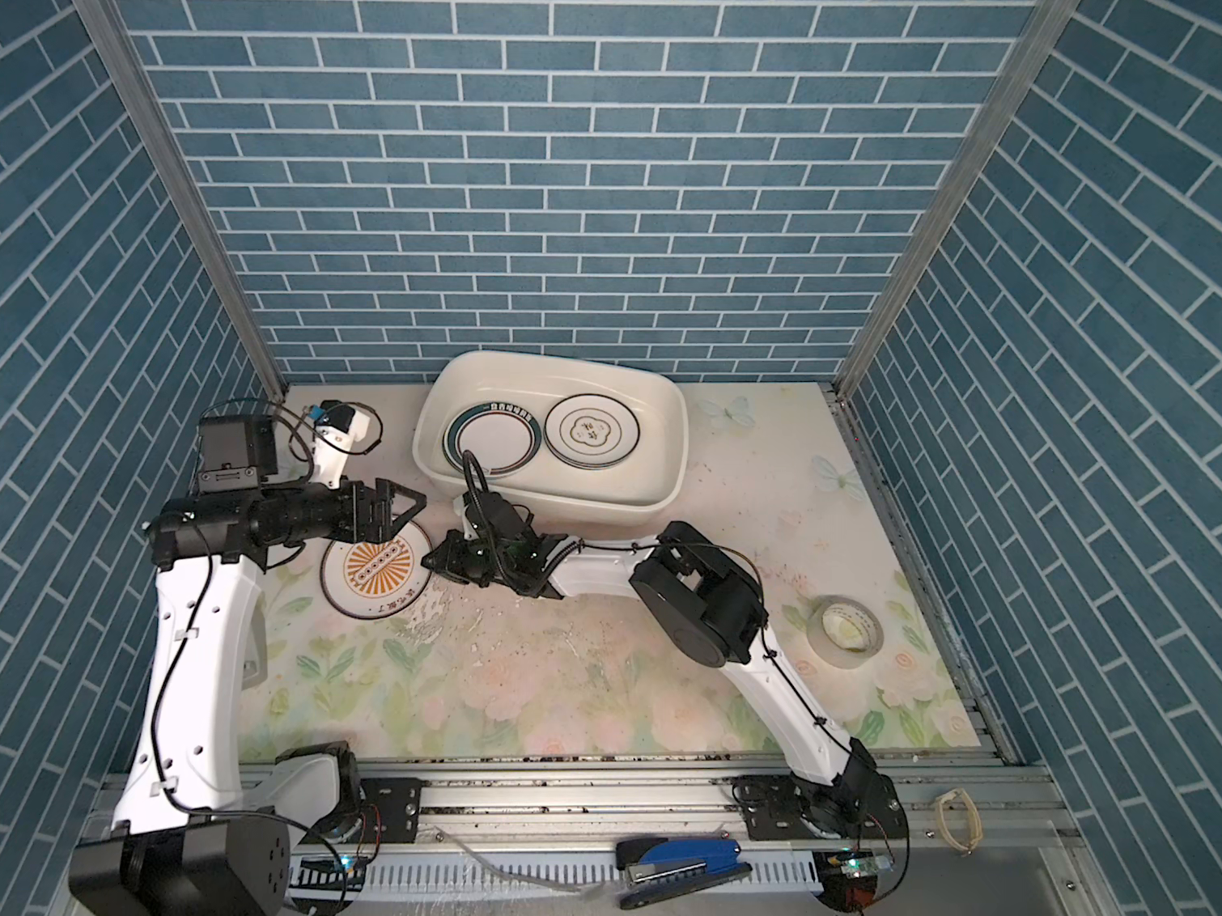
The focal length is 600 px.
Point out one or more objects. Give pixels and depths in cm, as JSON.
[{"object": "rubber band loop", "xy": [948, 794], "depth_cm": 74.5}, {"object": "translucent cable on rail", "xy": [589, 892], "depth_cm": 69.7}, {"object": "blue black stapler", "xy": [659, 869], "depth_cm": 69.2}]
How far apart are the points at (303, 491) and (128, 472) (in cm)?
39.8
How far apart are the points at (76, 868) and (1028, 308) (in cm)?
112.5
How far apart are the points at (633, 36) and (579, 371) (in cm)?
54.6
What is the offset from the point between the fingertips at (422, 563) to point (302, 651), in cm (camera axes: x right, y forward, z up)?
-16.4, -7.3, -11.6
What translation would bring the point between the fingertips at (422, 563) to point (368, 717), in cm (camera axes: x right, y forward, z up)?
-4.8, -13.2, -18.6
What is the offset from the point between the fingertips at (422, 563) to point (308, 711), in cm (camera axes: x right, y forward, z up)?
-13.5, -12.3, -18.2
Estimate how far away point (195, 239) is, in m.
0.979
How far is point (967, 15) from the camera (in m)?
0.774
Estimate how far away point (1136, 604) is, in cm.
66.7
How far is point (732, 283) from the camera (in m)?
1.085
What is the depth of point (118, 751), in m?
0.800
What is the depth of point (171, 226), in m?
0.931
